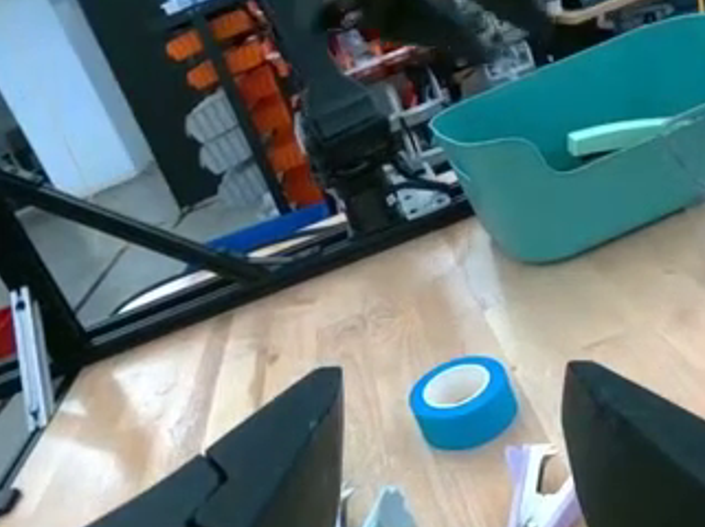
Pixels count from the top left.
- Suppose the right side of the image were blacked out. Would the blue tape roll located at (460, 398) be hidden?
= yes
- Would taping a card over the right half of the image leave the blue tape roll located at (460, 398) mostly uncovered?
= no
